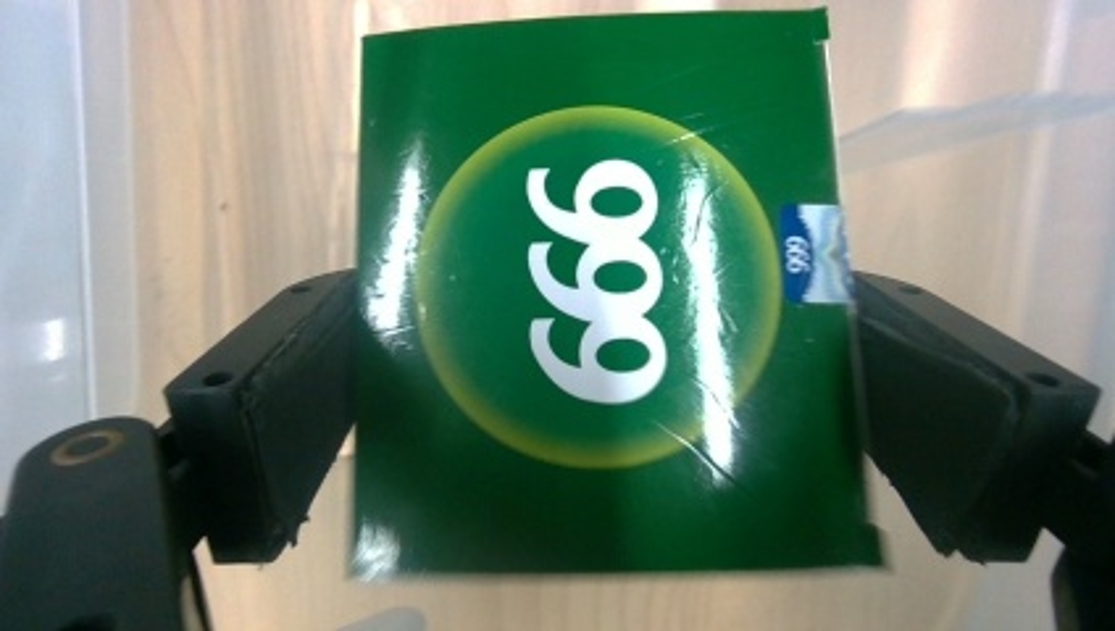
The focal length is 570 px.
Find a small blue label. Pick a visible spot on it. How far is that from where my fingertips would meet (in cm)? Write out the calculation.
Where the fingertips would meet: pixel (583, 291), depth ≈ 10.8 cm
Small blue label: pixel (811, 227), depth ≈ 8.4 cm
Ahead = object depth − fingertip depth = 8.4 − 10.8 = -2.4 cm
Right of the fingertips ≈ 3.3 cm
Down from the fingertips ≈ -0.8 cm
Total distance = √(ahead² + right² + down²) = √((-2.4)² + 3.3² + (-0.8)²) = 4.2 cm
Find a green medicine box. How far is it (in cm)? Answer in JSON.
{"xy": [608, 427], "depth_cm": 8.6}
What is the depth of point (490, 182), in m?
0.088
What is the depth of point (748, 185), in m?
0.093
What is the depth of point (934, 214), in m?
0.165
